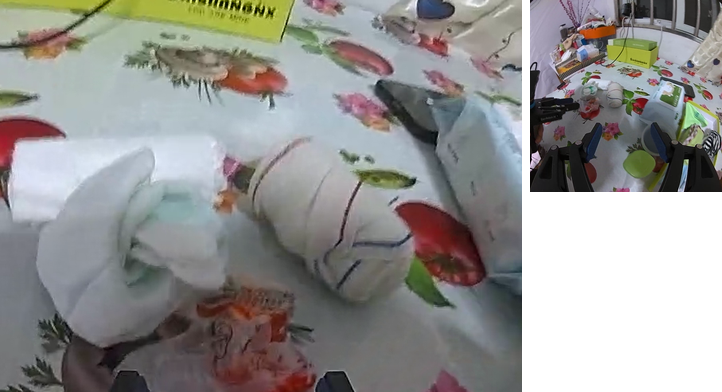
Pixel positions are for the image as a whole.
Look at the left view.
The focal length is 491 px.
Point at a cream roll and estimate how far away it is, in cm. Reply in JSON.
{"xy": [334, 227], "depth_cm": 19.7}
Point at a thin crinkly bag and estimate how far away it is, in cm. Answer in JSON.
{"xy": [246, 372], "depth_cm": 18.2}
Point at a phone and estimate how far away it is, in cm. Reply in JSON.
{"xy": [405, 104], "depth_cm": 36.1}
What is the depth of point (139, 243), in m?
0.153
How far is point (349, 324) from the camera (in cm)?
21.3
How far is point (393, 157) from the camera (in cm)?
31.8
